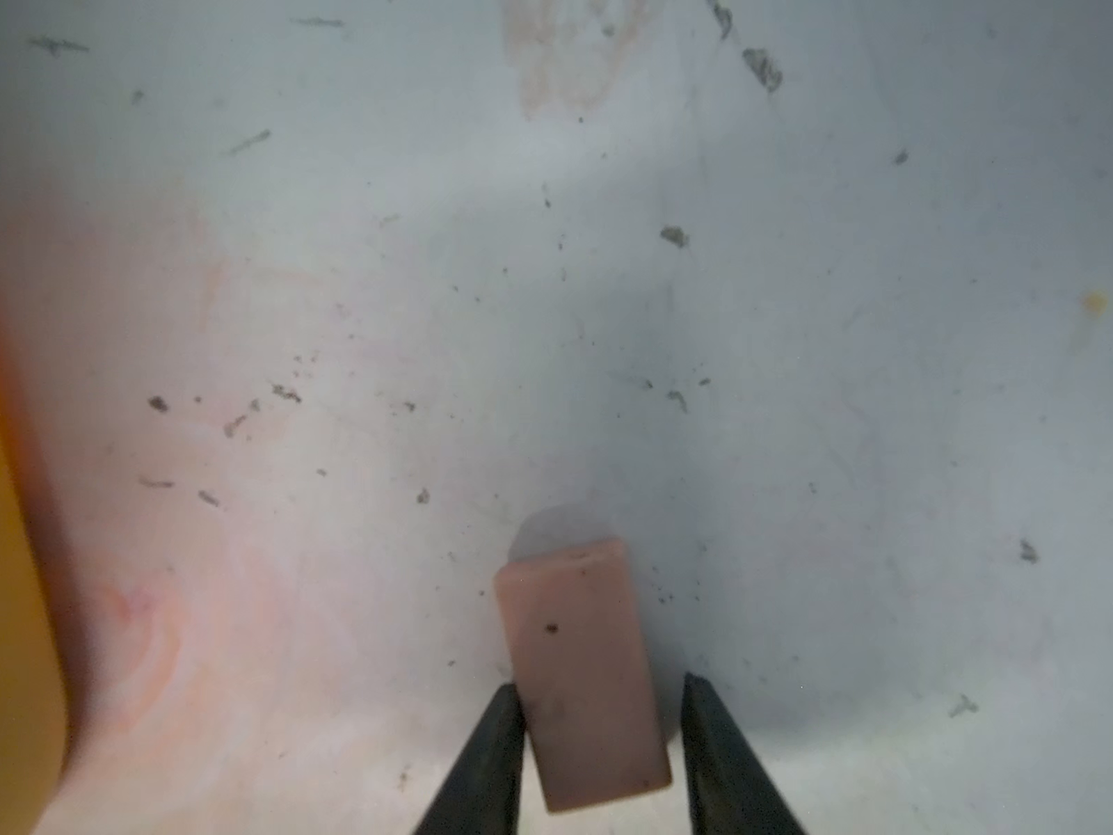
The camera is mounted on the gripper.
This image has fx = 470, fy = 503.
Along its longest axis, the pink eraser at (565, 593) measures 5 centimeters.
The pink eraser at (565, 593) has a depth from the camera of 9 centimeters.
